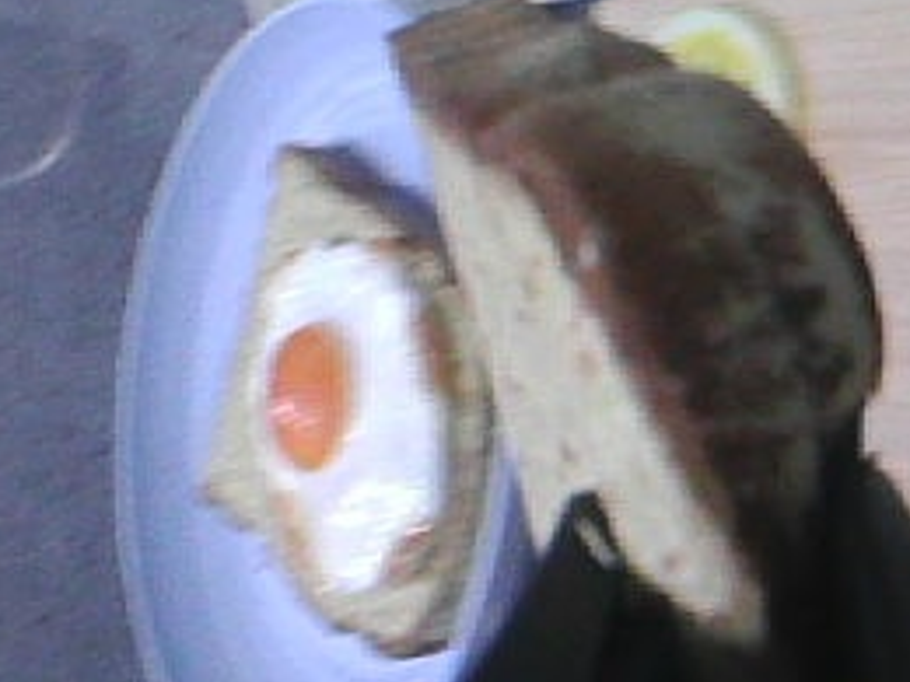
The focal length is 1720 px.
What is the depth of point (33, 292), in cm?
66.4
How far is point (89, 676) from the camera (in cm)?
58.8
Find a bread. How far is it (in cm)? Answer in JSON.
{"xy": [330, 201], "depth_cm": 47.4}
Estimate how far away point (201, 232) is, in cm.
54.3
